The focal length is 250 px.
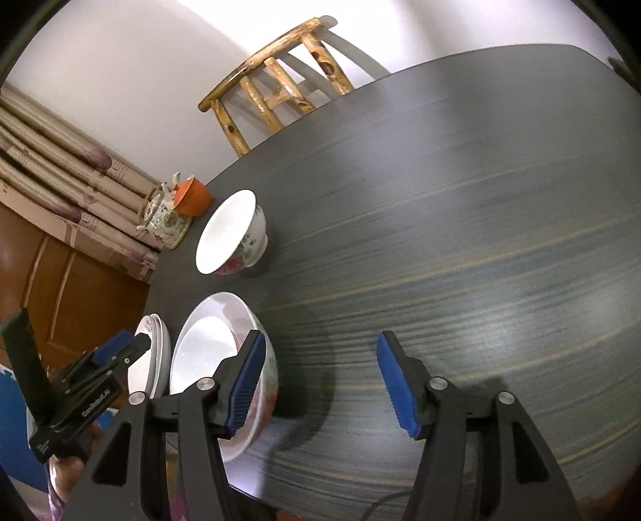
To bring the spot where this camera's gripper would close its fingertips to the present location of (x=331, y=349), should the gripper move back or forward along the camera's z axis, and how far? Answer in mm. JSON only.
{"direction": "forward", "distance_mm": 64}

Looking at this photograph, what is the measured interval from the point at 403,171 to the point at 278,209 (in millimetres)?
168

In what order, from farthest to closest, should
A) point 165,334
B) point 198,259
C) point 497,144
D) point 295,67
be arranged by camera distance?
1. point 295,67
2. point 165,334
3. point 198,259
4. point 497,144

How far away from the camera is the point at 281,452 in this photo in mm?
173

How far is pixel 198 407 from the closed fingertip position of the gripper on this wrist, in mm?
77

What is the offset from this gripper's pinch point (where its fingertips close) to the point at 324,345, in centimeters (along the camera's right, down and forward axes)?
(0.3, 2.4, 6.9)

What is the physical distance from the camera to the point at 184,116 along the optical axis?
57.4 cm

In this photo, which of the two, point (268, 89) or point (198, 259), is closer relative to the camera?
point (198, 259)

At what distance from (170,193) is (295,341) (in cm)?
49.4

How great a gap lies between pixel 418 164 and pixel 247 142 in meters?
0.647

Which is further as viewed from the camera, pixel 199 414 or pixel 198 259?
pixel 198 259

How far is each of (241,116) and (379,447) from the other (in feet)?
2.585

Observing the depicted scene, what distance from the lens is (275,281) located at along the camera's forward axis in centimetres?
26.4

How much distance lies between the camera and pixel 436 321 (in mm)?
155

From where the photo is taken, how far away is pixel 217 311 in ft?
0.707

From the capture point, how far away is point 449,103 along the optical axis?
0.731 feet

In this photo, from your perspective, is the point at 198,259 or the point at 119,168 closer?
the point at 198,259

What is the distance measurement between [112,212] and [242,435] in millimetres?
994

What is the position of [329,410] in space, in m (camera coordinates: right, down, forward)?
(0.008, 0.108, 0.171)

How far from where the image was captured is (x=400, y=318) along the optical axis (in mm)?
172

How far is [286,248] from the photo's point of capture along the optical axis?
275 mm

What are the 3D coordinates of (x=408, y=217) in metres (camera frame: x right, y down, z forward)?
(0.077, -0.047, 0.201)

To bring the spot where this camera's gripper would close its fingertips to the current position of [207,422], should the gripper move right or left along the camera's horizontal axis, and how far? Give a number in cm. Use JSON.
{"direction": "left", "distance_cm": 3.5}

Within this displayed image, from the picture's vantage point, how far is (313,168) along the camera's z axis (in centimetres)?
31.3

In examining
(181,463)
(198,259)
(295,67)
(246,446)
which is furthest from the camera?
(295,67)

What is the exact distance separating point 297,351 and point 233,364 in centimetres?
12.5

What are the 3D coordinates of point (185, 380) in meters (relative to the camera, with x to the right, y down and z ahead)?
(-0.130, 0.105, 0.198)
